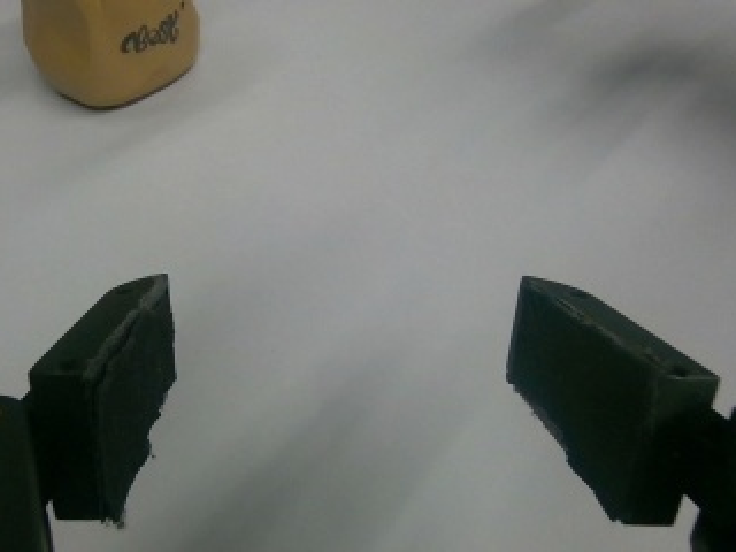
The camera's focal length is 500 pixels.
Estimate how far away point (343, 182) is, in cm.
23.8
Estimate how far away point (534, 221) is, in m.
0.238
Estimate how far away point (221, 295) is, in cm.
19.7
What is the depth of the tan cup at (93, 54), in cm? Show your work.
Actual size: about 7.8 cm
Endpoints: (31, 54), (196, 54)
Apparent size = 196 - 31 = 165 px
Distance = focal length * actual size / apparent size = 500 * 7.8 / 165 = 23.6 cm
